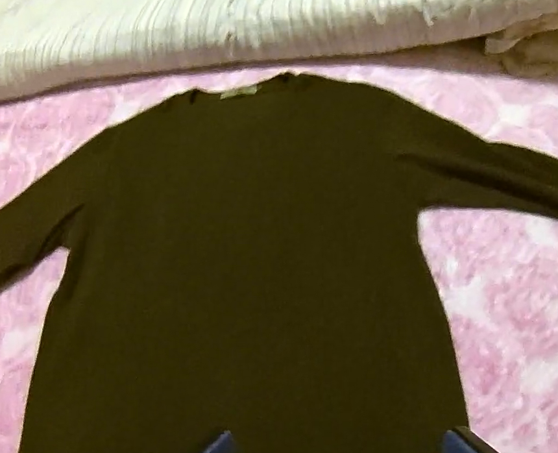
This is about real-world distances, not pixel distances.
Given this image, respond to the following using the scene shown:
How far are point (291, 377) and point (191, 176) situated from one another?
12.89 inches

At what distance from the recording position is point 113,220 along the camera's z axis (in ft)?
2.13

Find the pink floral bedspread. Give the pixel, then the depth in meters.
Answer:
(530,312), 0.463 meters

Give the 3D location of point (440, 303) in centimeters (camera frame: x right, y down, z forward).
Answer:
(17.8, 8.2, 49.6)

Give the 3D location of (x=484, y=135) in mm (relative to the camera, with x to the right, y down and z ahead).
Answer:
(295, -143, 639)

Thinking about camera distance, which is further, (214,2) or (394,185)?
(214,2)

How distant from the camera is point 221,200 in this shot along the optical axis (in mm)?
630

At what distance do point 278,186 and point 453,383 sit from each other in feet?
1.10

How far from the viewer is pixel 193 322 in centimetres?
53.9

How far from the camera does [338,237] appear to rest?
57.1 cm

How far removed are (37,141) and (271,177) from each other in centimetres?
49.8

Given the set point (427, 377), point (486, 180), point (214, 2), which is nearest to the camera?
point (427, 377)

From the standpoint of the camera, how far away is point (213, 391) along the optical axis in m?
0.48

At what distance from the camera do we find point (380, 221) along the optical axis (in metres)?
0.58

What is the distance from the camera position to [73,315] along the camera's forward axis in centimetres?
56.9

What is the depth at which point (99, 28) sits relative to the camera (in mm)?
823

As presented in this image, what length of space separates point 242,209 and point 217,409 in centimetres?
25.8

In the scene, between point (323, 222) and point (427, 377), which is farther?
point (323, 222)
